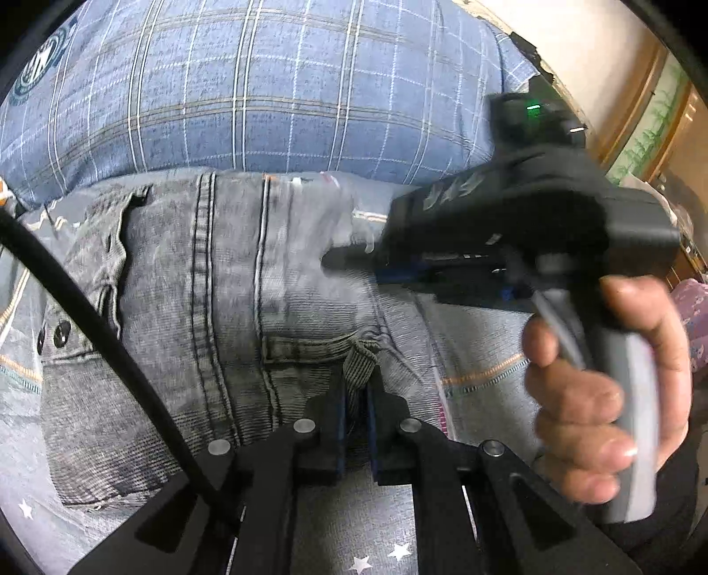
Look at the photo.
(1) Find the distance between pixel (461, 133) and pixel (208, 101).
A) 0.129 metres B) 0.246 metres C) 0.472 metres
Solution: C) 0.472 metres
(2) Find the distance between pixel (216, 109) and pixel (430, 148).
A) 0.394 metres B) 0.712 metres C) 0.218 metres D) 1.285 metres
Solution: A) 0.394 metres
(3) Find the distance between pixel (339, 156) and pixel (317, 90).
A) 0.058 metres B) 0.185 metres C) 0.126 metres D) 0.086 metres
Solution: C) 0.126 metres
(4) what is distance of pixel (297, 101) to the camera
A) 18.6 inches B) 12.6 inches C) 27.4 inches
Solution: B) 12.6 inches
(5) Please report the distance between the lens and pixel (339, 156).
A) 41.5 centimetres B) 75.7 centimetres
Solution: A) 41.5 centimetres
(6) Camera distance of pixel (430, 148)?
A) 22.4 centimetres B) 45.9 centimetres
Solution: B) 45.9 centimetres
